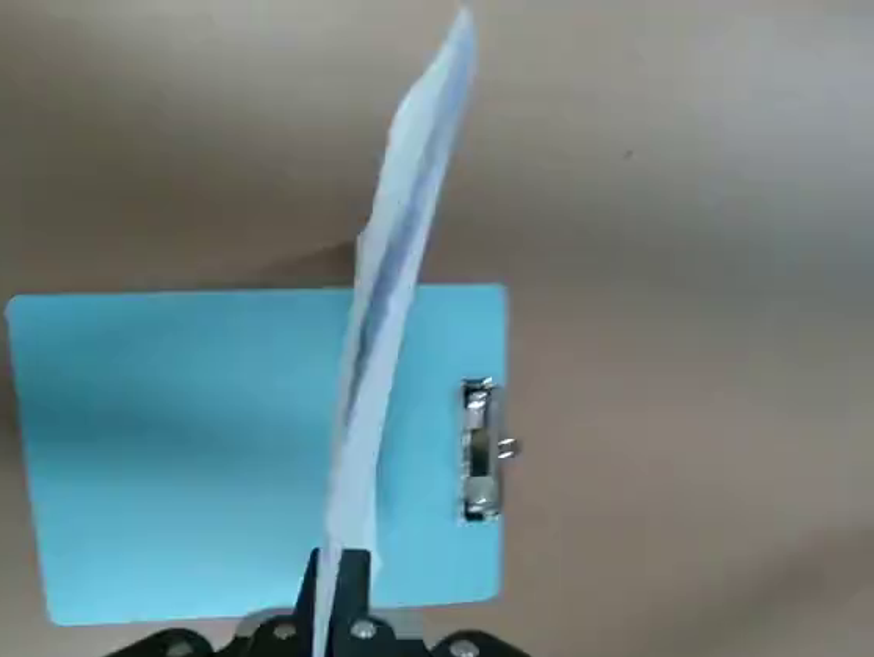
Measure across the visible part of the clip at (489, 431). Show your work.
True size ≈ 9.7 cm
Edge pixels: (489, 378), (489, 518)
Size in the image = 518 − 378 = 140 px
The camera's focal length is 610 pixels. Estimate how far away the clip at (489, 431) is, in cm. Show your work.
Distance = focal length × true size / size in the image = 610 × 9.7 / 140 = 42.3 cm
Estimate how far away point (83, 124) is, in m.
0.35
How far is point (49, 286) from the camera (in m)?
0.36
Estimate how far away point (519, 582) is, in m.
0.43
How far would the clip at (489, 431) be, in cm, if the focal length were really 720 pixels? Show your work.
Distance = focal length × true size / size in the image = 720 × 9.7 / 140 = 49.9 cm
